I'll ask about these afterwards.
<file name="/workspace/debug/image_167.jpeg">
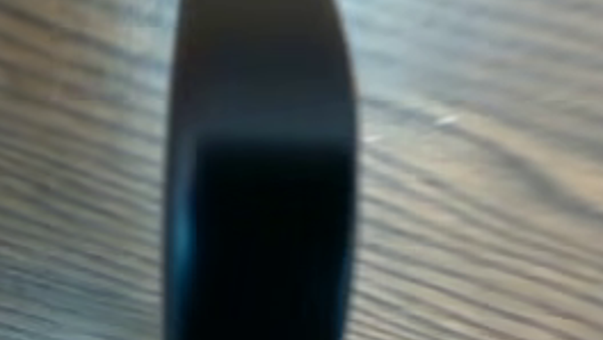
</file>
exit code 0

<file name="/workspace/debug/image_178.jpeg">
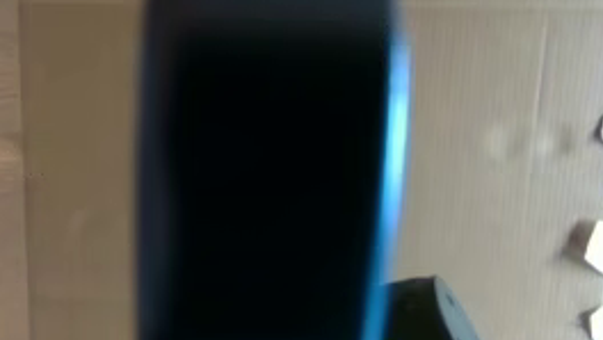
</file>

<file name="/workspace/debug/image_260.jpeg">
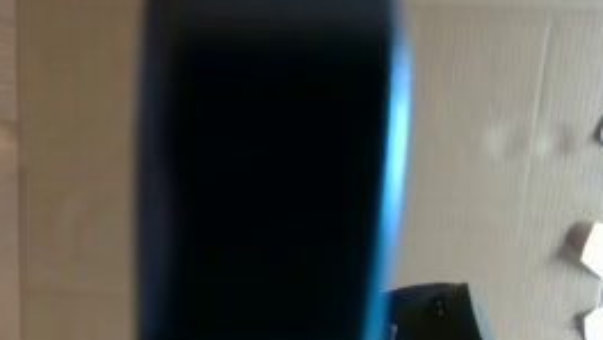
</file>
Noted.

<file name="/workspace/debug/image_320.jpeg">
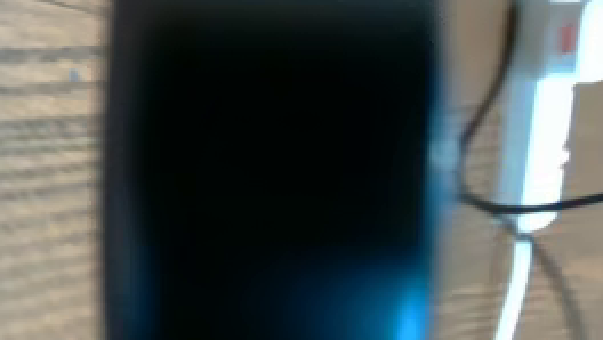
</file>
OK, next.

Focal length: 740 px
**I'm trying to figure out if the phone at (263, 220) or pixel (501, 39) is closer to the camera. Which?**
The phone at (263, 220).

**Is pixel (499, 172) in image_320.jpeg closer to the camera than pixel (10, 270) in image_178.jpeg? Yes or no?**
Yes.

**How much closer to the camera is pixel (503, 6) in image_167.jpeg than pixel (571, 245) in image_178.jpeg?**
759 mm.

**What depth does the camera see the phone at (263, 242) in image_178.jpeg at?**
46 mm.

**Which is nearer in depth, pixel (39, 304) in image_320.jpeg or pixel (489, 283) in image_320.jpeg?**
Pixel (39, 304) in image_320.jpeg.

